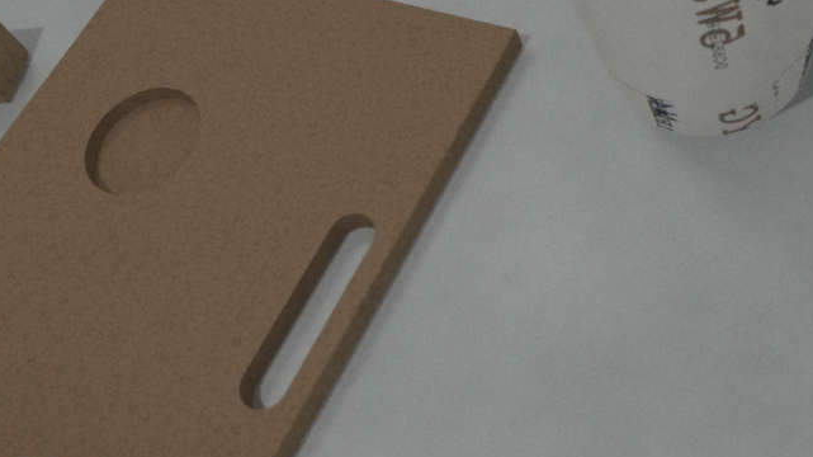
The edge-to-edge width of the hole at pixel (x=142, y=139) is 4.5 centimeters.
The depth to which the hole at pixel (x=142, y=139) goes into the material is 0.7 centimeters.
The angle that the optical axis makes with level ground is 54°.
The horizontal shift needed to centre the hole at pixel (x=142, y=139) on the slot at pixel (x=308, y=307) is 10.3 centimeters.
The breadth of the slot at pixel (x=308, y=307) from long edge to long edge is 1.6 centimeters.
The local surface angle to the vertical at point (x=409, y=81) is 90°.
